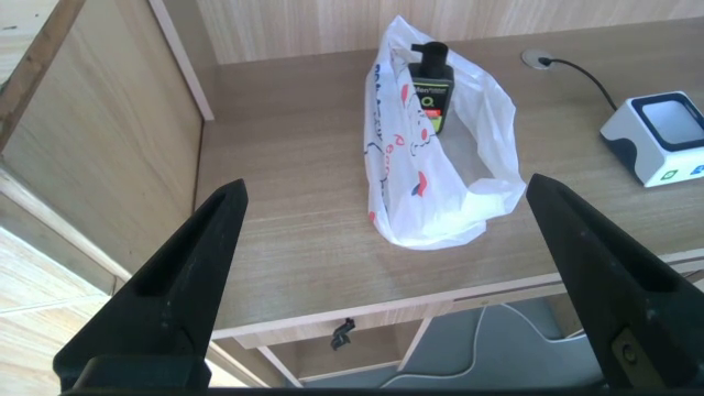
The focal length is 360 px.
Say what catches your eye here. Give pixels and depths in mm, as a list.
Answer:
- bottle (429,86): 455 mm
- shopping bag (440,164): 332 mm
- white barcode scanner (659,138): 450 mm

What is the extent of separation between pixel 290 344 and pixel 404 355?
0.885 ft

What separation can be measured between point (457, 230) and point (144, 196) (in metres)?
0.297

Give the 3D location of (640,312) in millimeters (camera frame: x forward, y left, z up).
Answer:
(76, -62, -23)

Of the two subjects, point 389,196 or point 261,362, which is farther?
point 261,362

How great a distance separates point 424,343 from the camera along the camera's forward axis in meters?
1.021

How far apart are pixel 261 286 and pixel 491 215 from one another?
25.3 centimetres

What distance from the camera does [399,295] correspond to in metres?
0.396

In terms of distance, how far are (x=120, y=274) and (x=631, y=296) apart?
33.3 cm

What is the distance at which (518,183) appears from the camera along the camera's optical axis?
1.285 feet

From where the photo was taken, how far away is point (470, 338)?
40.42 inches

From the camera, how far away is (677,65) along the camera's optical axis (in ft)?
2.034

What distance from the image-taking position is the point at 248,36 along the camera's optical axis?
0.599 metres

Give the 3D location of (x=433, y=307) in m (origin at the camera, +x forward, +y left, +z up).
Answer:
(0.491, -0.114, -0.141)

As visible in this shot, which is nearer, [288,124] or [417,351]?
[288,124]

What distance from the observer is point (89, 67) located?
0.281 meters

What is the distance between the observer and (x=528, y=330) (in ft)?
3.396

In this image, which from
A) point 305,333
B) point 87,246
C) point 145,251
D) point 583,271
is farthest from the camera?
point 305,333
